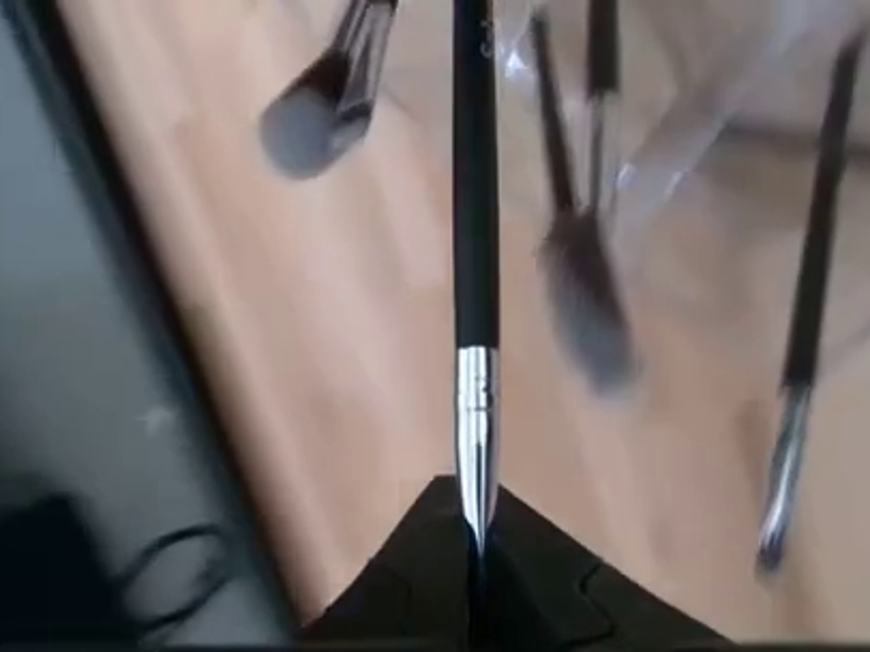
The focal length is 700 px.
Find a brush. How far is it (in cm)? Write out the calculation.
Pixel: (811, 288)
Edge pixels: (771, 572), (848, 42)
Apparent size = √((848 − 771)² + (572 − 42)²) = 536 px
Real size ≈ 16.6 cm
Depth = focal length × real size ÷ apparent size = 700 × 16.6 ÷ 536 = 21.7 cm
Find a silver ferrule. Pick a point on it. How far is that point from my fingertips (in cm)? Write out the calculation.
Where the fingertips would meet: at (468, 514), depth ≈ 11.0 cm
Silver ferrule: at (476, 361), depth ≈ 9.0 cm
Forward = object depth − fingertip depth = 9.0 − 11.0 = -2.0 cm
Right of the fingertips ≈ -0.1 cm
Down from the fingertips ≈ -2.3 cm
Total distance = √(forward² + right² + down²) = √((-2.0)² + (-0.1)² + (-2.3)²) = 3.0 cm
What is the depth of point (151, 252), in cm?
35.1
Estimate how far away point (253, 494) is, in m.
0.372
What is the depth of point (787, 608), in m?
0.241
